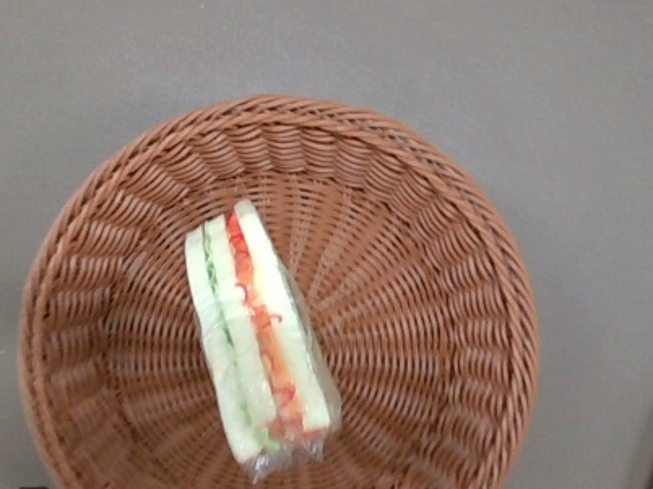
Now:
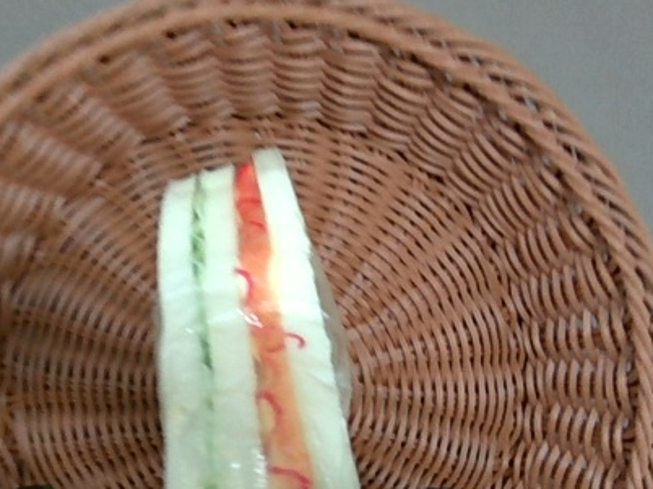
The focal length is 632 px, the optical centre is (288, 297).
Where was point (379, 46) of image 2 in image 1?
[295, 125]
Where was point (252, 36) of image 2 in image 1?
[216, 137]
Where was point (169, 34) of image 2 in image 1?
[166, 150]
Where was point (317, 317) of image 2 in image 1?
[287, 303]
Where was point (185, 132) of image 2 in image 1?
[189, 197]
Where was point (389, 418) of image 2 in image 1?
[360, 353]
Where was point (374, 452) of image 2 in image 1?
[355, 377]
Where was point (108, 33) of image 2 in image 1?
[129, 158]
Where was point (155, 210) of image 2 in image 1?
[180, 252]
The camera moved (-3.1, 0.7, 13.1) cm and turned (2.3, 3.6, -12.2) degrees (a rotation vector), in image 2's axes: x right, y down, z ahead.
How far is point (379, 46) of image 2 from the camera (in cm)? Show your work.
Match in image 1: (295, 125)
Lens distortion: small
Corrected for the turn = (295, 125) rotated by (-2.3, -3.6, 12.2) degrees = (289, 153)
Disparity in y = 153 - 46 = 107 px
Pixels from centre = 153 - 297 = -144 px
Depth = (focal length * move down - pixels from centre * move ahead) / disparity = (632 * 0.7 - (-144) * 13.1) / 107 = (442.4 - (-1886.4)) / 107 = 2328.8 / 107 = 21.8 cm
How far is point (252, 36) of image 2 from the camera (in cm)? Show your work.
Match in image 1: (216, 137)
Lens distortion: small
Corrected for the turn = (216, 137) rotated by (-2.3, -3.6, 12.2) degrees = (209, 147)
Disparity in y = 147 - 36 = 111 px
Pixels from centre = 147 - 297 = -150 px
Depth = (focal length * move down - pixels from centre * move ahead) / disparity = (632 * 0.7 - (-150) * 13.1) / 111 = (442.4 - (-1965)) / 111 = 2407.4 / 111 = 21.7 cm
